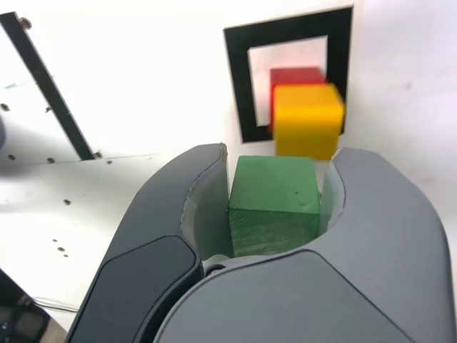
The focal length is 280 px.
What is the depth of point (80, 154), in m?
0.316
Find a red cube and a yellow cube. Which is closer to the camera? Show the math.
Red cube: pixel (293, 76), depth ≈ 21.2 cm
Yellow cube: pixel (307, 119), depth ≈ 17.1 cm
Comparison: 17.1 < 21.2
Answer: yellow cube
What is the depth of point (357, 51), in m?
0.218
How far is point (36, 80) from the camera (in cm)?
26.7
